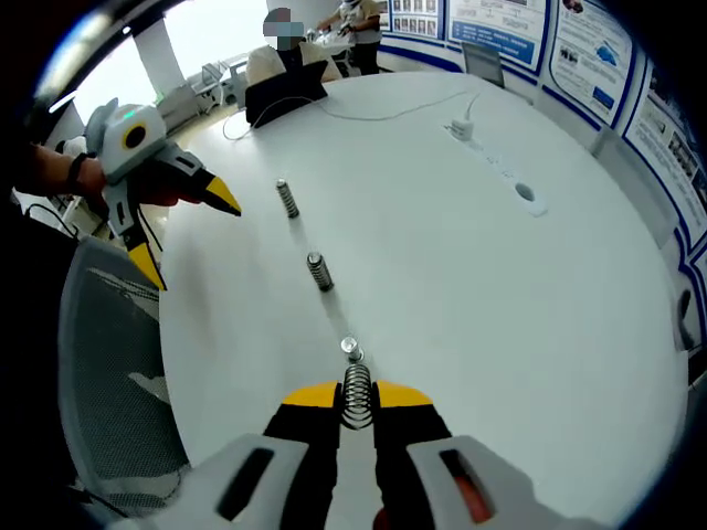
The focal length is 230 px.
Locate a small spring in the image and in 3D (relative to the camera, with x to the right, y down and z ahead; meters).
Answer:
(356, 395), at (-0.001, 0.062, 0.106)

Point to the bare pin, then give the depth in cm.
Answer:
(350, 349), 18.4 cm

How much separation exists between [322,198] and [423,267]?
0.164 metres

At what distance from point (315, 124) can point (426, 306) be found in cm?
43.2

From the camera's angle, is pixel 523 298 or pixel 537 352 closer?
pixel 537 352

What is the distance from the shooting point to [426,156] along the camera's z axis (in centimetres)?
33.6

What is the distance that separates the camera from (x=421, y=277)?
239mm

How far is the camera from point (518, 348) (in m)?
0.193

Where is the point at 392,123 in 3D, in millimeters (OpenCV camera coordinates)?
(69, -304, 395)

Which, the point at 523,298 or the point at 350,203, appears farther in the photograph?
the point at 350,203

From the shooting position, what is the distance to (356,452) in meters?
0.164

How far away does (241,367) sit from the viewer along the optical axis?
0.673 ft

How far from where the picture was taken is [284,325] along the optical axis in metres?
0.224

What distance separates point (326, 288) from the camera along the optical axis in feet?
0.772

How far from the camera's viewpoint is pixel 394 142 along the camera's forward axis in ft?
1.173

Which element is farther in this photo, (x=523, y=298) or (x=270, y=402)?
(x=523, y=298)

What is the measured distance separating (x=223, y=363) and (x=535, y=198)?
49.7 centimetres

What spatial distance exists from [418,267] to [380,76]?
2.452 ft

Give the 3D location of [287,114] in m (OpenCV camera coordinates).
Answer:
(-0.177, -0.401, 0.465)
